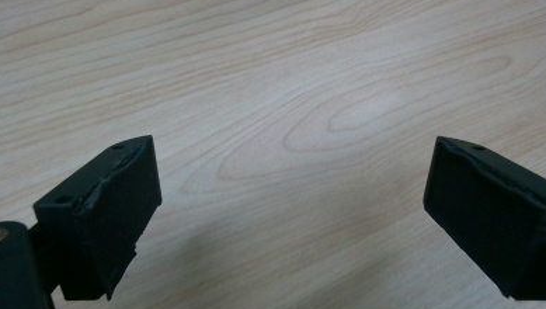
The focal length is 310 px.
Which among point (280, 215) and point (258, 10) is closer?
point (280, 215)

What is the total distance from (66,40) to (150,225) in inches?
4.68

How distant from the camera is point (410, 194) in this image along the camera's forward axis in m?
0.12

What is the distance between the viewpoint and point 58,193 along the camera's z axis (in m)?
0.06

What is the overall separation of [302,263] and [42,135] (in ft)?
0.41

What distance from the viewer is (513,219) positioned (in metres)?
0.07

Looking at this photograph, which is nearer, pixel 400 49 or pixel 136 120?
pixel 136 120

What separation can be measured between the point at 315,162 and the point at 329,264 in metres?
0.04

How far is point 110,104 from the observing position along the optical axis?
0.462 ft

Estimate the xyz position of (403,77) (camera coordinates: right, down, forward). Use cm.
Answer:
(6.4, -3.8, 15.1)

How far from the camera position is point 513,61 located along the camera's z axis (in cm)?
15.8

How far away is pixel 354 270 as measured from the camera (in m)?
0.11

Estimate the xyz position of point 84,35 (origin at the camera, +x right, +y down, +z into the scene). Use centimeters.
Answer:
(-10.1, -6.4, 16.3)

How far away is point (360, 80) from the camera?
0.15m

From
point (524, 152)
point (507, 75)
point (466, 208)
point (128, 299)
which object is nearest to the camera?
point (466, 208)

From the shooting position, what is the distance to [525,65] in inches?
6.16

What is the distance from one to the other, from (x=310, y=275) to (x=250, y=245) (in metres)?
0.02

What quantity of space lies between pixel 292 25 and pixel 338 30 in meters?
0.03

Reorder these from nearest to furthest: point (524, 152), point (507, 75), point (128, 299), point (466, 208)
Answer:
1. point (466, 208)
2. point (128, 299)
3. point (524, 152)
4. point (507, 75)

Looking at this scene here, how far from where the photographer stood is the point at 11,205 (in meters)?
0.12

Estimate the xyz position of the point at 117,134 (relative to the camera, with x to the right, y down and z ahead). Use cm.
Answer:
(-6.8, -0.9, 13.3)

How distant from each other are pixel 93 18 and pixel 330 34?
0.434 ft

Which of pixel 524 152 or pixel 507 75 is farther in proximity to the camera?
pixel 507 75
